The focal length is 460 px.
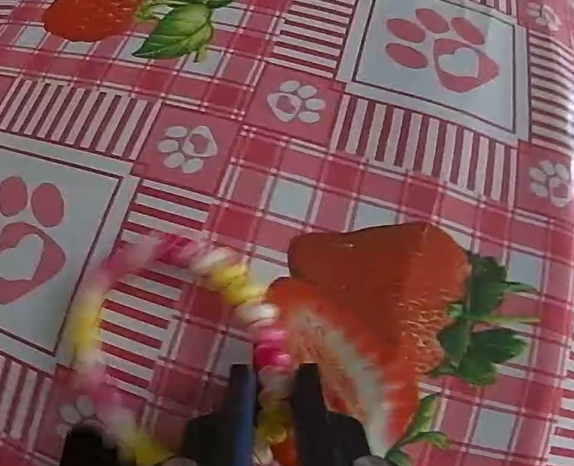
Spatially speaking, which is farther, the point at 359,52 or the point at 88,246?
the point at 359,52

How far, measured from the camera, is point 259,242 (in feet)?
0.46

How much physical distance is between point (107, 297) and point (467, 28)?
17.5cm

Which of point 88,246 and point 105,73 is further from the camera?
point 105,73

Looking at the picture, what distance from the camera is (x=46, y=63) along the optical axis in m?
0.16

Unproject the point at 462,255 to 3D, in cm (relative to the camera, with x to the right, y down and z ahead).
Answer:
(5.6, 0.7, 14.1)

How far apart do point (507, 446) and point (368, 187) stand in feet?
0.31

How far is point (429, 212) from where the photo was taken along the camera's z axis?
5.70 inches

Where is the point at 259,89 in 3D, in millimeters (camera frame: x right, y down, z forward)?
(-10, -51, 158)

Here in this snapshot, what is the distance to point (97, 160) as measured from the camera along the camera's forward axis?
0.15m

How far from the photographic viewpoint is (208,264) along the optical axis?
134 millimetres

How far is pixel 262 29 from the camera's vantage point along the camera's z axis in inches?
6.61

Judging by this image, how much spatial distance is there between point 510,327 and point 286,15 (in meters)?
0.14

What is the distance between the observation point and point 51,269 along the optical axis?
134 millimetres

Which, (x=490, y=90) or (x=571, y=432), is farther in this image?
(x=490, y=90)

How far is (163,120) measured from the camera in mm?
153

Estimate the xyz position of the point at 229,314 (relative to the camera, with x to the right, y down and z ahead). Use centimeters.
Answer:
(-1.7, 2.4, 13.2)

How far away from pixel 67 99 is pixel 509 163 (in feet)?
0.54

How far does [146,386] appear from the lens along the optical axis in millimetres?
124

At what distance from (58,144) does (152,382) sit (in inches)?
3.52

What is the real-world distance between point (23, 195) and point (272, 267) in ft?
0.30
